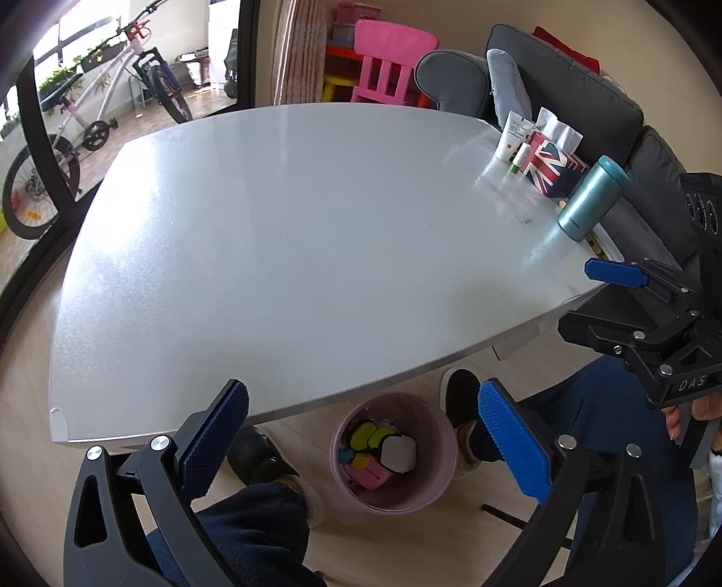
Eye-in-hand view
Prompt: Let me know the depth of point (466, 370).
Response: About 68.5 cm from the camera.

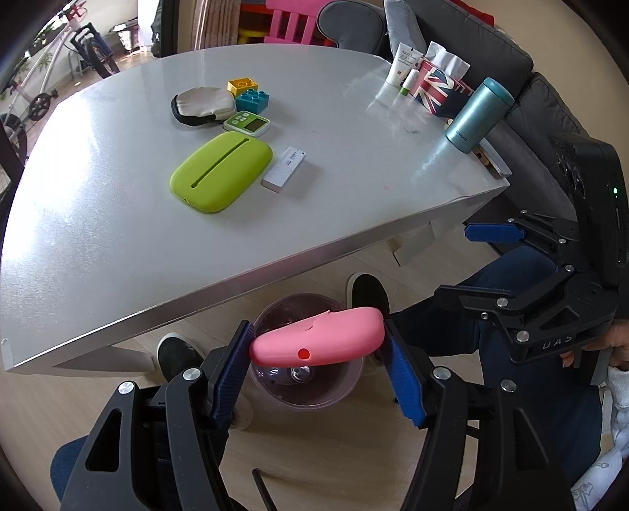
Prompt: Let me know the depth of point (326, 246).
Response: About 20.7 cm from the camera.

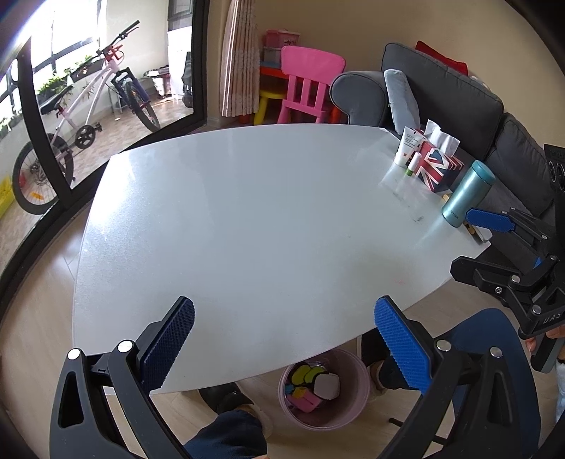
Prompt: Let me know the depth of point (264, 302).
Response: About 25.7 cm from the camera.

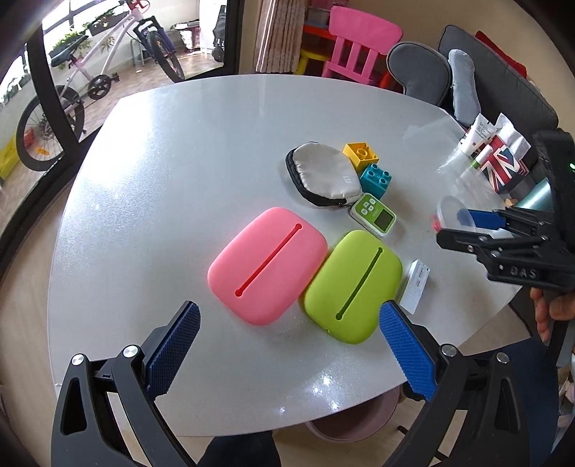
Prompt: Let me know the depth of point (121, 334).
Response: About 13.5 cm from the camera.

